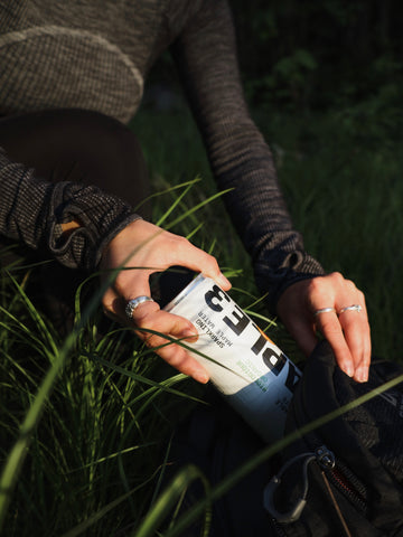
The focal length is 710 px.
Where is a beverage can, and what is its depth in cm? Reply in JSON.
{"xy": [239, 357], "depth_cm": 54.1}
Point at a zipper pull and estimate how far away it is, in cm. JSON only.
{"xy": [300, 501], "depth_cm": 47.5}
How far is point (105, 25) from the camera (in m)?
0.78
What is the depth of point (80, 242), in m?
0.59
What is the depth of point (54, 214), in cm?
58.6
